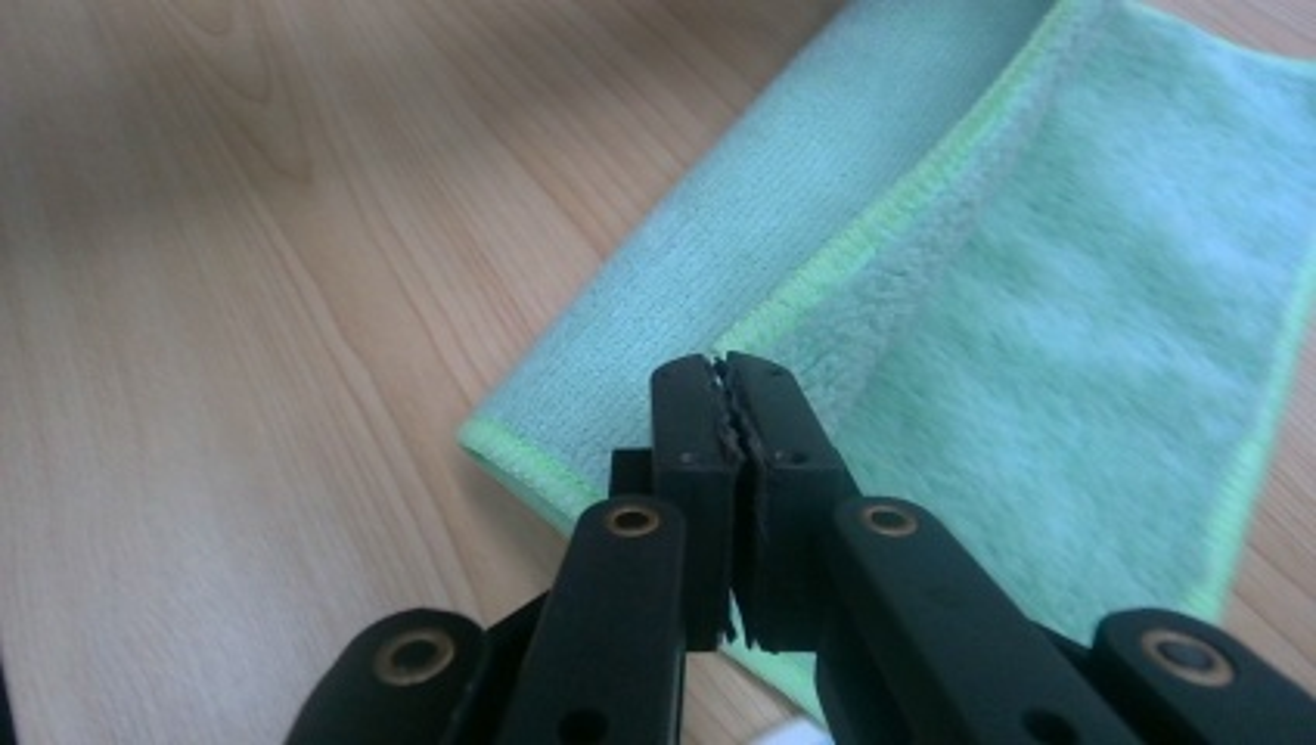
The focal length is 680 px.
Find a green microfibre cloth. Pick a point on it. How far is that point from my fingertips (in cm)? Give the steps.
Where the fingertips would meet: at (709, 424), depth ≈ 11.2 cm
Green microfibre cloth: at (988, 225), depth ≈ 18.3 cm
Ahead = object depth - fingertip depth = 18.3 - 11.2 = 7.1 cm
Right of the fingertips ≈ 8.2 cm
Down from the fingertips ≈ -4.9 cm
Total distance = √(ahead² + right² + down²) = √(7.1² + 8.2² + (-4.9)²) = 11.9 cm
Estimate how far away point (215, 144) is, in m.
0.204
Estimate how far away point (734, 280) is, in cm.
17.9
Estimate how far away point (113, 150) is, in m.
0.204
